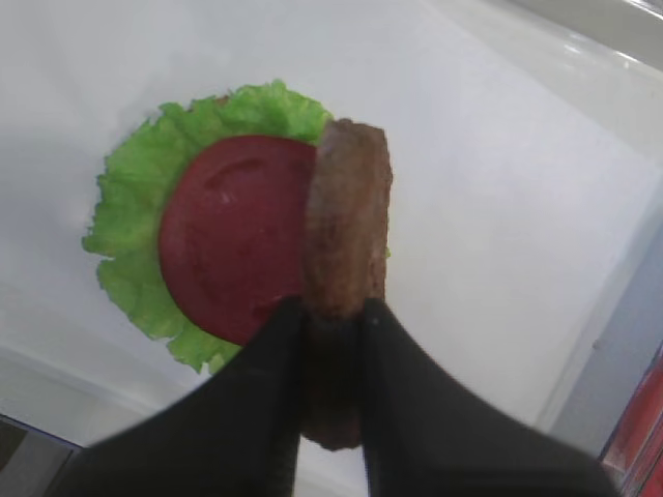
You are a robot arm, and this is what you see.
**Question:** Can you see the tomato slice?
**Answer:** yes

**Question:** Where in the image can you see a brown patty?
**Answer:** <348, 223>

